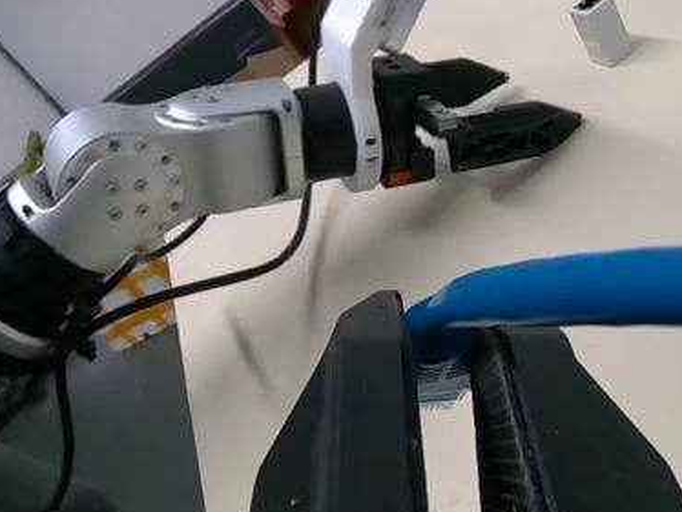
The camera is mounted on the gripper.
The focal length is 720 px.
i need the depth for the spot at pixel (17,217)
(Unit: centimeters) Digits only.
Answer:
30.0
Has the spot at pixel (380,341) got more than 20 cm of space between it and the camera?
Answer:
no
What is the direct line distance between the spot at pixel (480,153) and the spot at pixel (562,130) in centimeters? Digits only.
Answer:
4.7
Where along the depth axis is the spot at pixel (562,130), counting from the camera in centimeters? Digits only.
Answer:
35.0
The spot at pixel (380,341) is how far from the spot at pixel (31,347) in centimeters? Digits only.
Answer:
28.0
